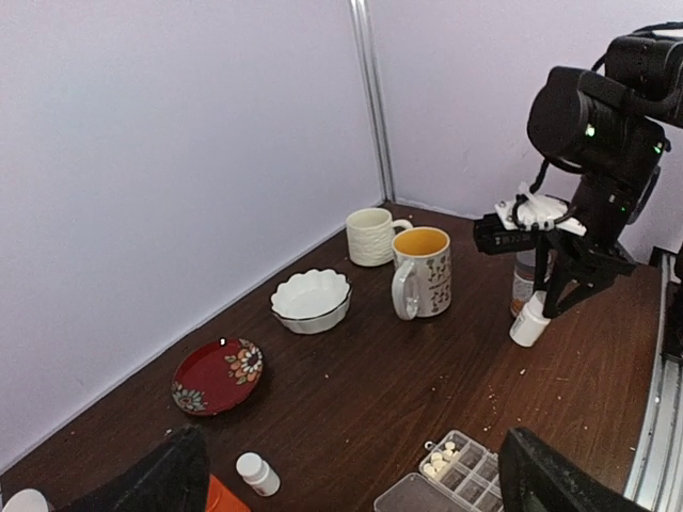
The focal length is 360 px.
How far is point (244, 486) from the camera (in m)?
0.36
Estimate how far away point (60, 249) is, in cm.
44.6
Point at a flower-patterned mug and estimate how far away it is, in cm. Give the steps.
Position in the image: (421, 287)
Opposite edges: (421, 227), (421, 316)
Apparent size = 316 - 227 = 89 px
Actual size ≈ 13.8 cm
Distance = focal length × actual size / apparent size = 360 × 13.8 / 89 = 55.8 cm
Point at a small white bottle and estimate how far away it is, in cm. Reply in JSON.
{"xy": [254, 469], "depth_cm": 32.5}
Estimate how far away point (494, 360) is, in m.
0.46
